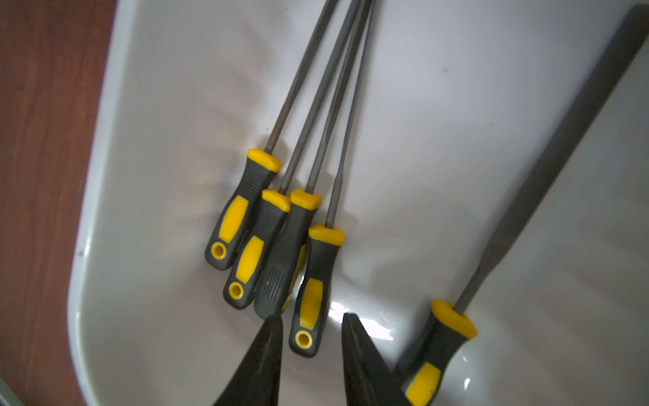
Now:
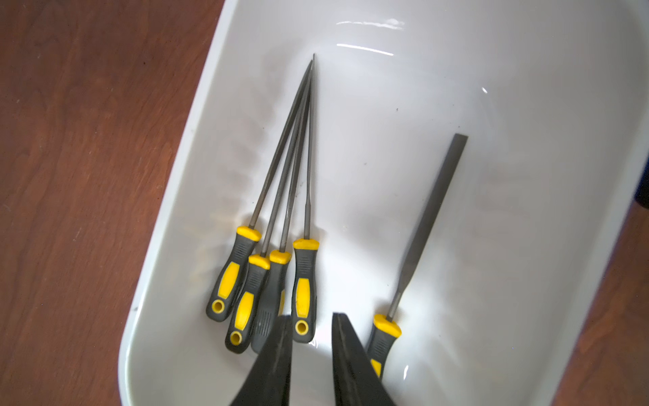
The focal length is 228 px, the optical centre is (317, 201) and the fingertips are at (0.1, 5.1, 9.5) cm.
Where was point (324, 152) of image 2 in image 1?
[381, 53]
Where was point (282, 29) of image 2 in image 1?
out of view
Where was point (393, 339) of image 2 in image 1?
[462, 340]
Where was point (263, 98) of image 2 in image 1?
out of view
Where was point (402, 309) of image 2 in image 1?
[481, 299]
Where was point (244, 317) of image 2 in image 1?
[249, 267]
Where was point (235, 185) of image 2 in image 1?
[246, 98]
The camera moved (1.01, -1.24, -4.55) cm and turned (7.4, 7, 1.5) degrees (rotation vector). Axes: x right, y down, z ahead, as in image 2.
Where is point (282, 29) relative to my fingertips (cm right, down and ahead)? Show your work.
In image 1: out of view, so can't triangulate
Depth ≈ 13.1 cm
Right of the camera ≈ -2.0 cm
Down from the camera ≈ -9.2 cm
Offset = (right, down, depth) − fingertips = (-2.0, -9.2, 13.1) − (0.1, 5.1, 9.5) = (-2.1, -14.3, 3.6) cm
If I closed now, would that point be between the fingertips? no
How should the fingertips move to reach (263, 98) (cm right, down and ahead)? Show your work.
In image 1: out of view, so can't triangulate
Depth ≈ 14.6 cm
Right of the camera ≈ -3.4 cm
Down from the camera ≈ -6.1 cm
Offset = (right, down, depth) − fingertips = (-3.4, -6.1, 14.6) − (0.1, 5.1, 9.5) = (-3.5, -11.2, 5.1) cm
If I closed now, would that point be between the fingertips? no
